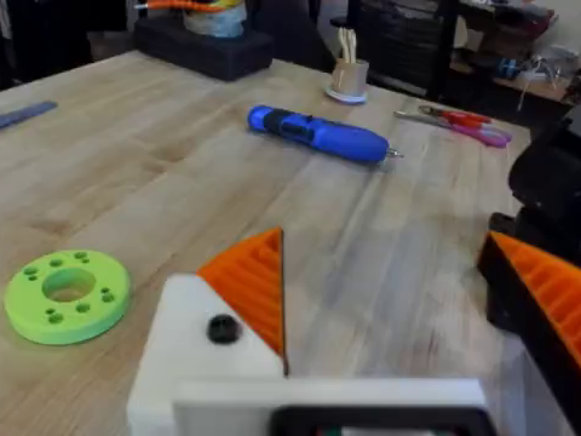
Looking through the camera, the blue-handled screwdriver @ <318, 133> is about 614 mm away.
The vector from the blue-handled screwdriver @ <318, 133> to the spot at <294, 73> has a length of 357 mm.
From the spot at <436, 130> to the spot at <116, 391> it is 673 mm.
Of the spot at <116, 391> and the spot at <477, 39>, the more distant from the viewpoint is the spot at <477, 39>.
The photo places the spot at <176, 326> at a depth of 134 mm.
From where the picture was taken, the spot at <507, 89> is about 1796 mm away.
